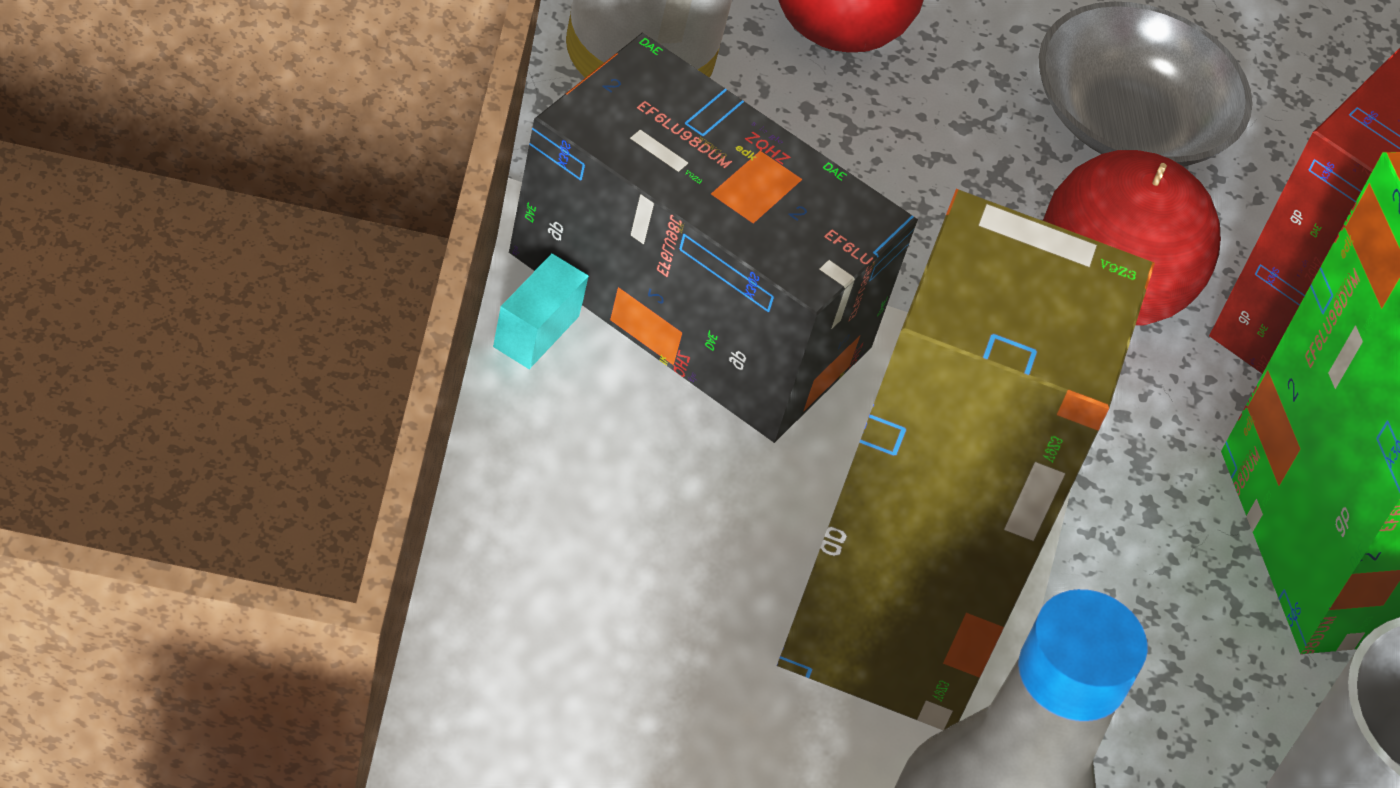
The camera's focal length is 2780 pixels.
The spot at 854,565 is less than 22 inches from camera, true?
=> No
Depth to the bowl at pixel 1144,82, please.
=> 47.0 inches
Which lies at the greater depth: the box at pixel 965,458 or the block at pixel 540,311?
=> The block
